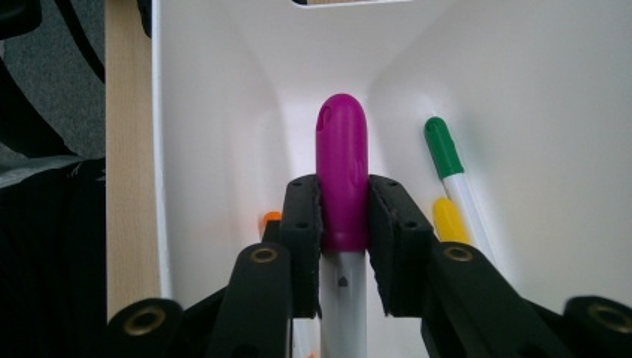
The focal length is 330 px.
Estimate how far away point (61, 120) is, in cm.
87.4
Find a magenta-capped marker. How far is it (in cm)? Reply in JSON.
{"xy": [340, 126], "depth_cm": 10.7}
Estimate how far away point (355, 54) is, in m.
0.212
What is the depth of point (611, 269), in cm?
15.8
